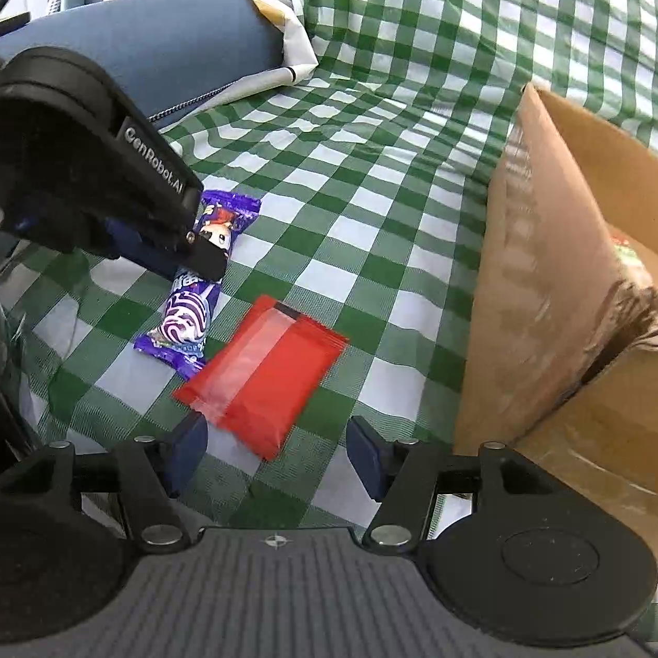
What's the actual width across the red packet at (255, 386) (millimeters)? Approximately 51 mm.
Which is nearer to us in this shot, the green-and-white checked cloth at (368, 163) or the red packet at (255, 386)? The red packet.
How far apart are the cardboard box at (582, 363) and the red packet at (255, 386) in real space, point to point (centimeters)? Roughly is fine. Approximately 15 cm.
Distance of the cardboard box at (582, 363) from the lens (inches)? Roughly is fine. Approximately 3 in.
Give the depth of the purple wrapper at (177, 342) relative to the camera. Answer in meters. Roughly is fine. Approximately 0.19 m.
